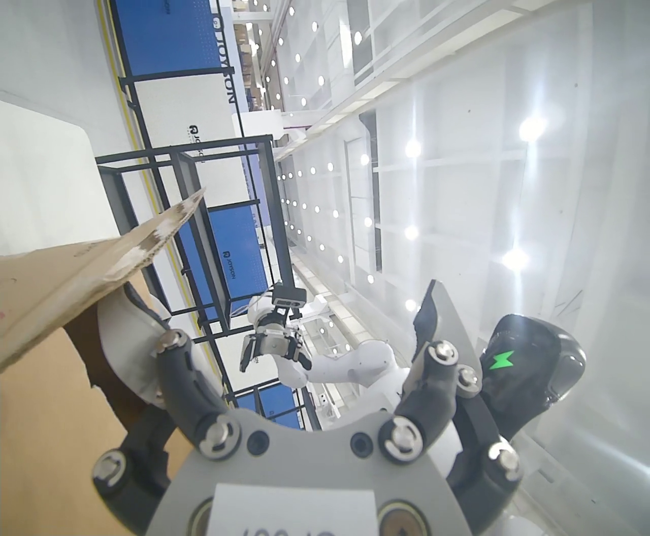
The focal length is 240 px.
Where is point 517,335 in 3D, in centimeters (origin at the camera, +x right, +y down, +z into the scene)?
(45.9, 14.1, 51.9)

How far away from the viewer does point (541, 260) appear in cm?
325.5

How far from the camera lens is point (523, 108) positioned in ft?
10.46

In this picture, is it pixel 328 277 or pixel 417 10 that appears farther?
pixel 328 277

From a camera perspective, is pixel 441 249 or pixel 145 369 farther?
pixel 441 249

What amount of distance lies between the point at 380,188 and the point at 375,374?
5.48 meters

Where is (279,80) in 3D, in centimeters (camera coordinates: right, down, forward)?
(-72.6, -448.7, 552.8)

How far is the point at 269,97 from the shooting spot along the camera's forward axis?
18.618ft

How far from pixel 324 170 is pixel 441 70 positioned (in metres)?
3.28

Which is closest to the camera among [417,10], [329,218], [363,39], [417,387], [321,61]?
[417,387]

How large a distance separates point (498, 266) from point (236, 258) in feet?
13.55

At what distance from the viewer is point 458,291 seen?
4682 mm

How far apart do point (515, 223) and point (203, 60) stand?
4.58 metres

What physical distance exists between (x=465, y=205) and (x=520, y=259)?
1.33 metres

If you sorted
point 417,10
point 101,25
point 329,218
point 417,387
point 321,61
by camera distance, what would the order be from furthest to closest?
point 329,218
point 321,61
point 417,10
point 101,25
point 417,387

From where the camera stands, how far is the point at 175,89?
2.33 metres

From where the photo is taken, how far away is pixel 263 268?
3331 millimetres

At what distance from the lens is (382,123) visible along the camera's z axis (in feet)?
16.60

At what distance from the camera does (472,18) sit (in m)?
3.09

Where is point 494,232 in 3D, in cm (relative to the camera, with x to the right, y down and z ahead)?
(303.9, -66.3, 389.7)

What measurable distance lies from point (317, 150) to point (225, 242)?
15.661 feet

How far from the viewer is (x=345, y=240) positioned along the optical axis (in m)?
6.68
